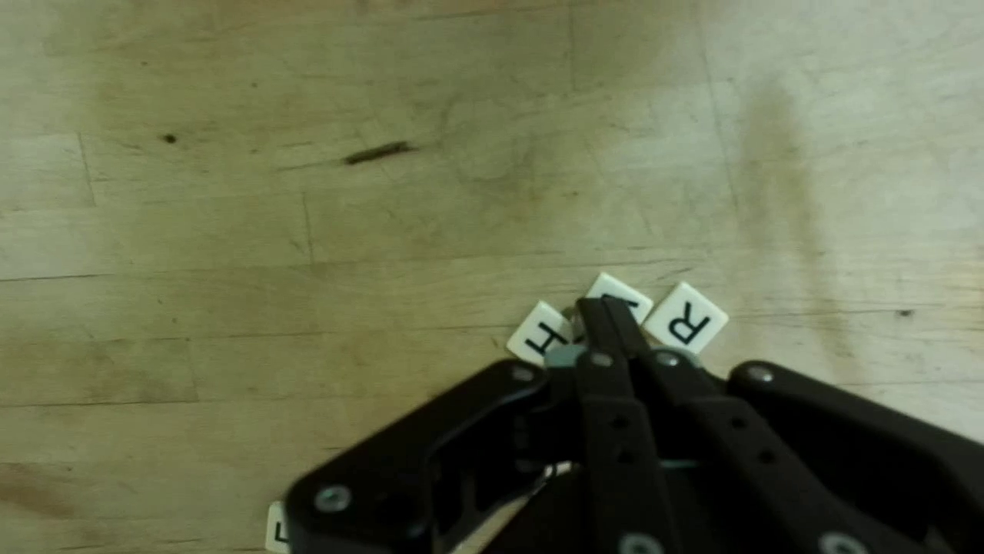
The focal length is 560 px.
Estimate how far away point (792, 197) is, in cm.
16.5
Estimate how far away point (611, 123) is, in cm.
16.5
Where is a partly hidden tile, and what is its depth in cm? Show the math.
Location: (610, 287)
Edge pixels: (594, 284), (649, 311)
Apparent size = √((649 − 594)² + (311 − 284)²) = 61 px
True size ≈ 1.9 cm
Distance = focal length × true size ÷ apparent size = 560 × 1.9 ÷ 61 = 17.4 cm
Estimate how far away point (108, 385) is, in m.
0.202
